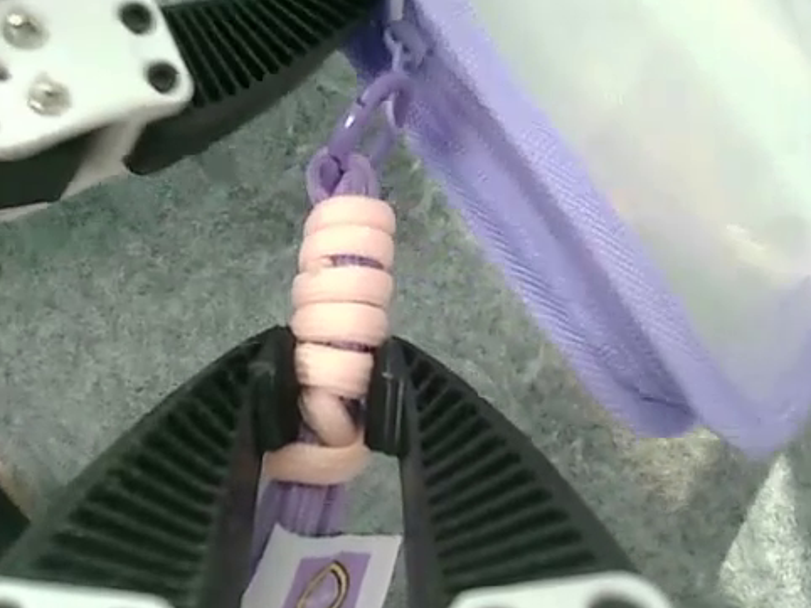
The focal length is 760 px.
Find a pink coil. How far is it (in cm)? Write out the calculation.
Position in the image: (342, 290)
Edges: (312, 484), (358, 196)
Apparent span = √((358 − 312)² + (484 − 196)²) = 292 px
Physical span ≈ 4.7 cm
Depth = focal length × physical span / apparent span = 760 × 4.7 / 292 = 12.2 cm
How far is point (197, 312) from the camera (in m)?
0.265
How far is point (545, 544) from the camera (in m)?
0.085
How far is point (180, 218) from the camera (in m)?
0.264
